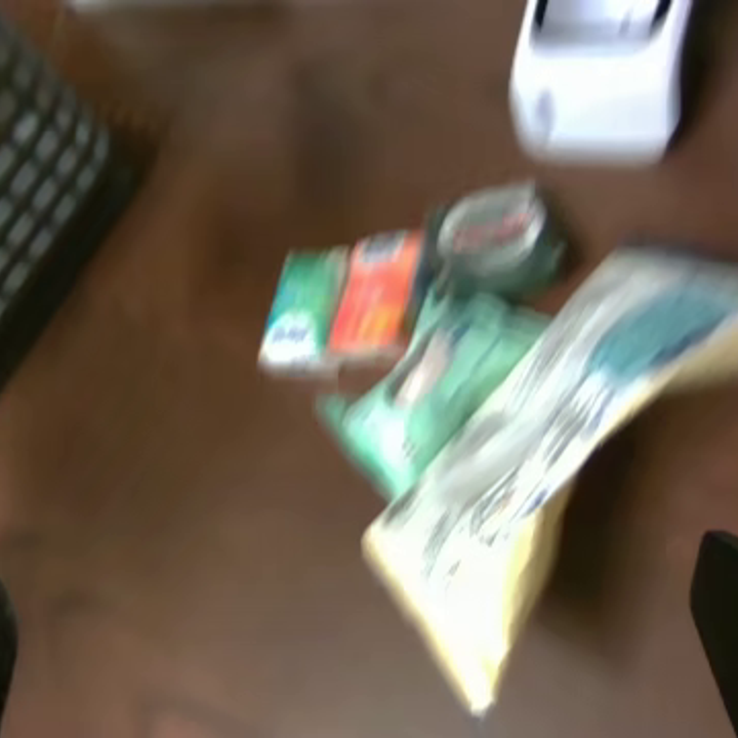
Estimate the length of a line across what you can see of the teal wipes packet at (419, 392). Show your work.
Physical size ≈ 12.2 cm
Opposite edges: (351, 456), (512, 307)
Size in pixels = √((512 - 351)² + (456 - 307)²) = 219 px
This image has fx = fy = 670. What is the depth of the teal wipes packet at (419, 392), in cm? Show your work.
Distance from the camera = focal length × physical size / size in pixels = 670 × 12.2 / 219 = 37.3 cm
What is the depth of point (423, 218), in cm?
44.4
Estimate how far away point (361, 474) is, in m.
0.390
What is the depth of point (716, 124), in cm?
36.9
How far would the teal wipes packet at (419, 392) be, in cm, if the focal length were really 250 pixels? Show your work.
Distance from the camera = focal length × physical size / size in pixels = 250 × 12.2 / 219 = 13.9 cm
